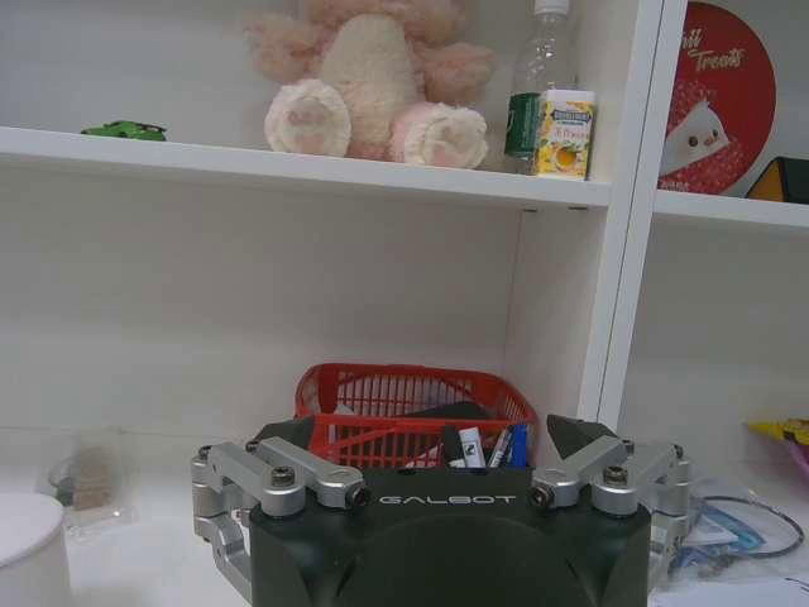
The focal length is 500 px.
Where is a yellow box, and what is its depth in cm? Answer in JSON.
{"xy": [565, 132], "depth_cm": 43.1}
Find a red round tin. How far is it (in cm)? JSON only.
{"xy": [718, 101], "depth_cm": 55.2}
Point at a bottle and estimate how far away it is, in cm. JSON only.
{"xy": [529, 87], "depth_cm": 47.2}
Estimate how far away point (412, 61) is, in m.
0.502
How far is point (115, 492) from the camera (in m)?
0.513
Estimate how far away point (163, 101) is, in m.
0.583
